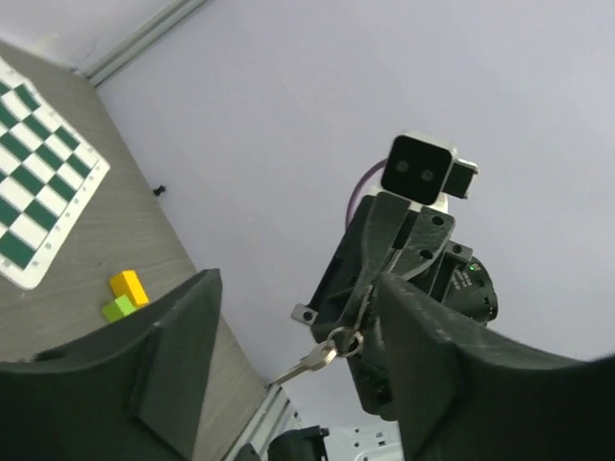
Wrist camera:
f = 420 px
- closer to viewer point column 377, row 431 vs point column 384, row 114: point column 377, row 431
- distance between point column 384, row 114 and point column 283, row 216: 26.8 cm
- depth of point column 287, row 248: 80.7 cm
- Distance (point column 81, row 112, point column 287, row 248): 44.2 cm
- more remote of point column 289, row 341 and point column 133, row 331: point column 289, row 341
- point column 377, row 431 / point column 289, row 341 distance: 33.2 cm
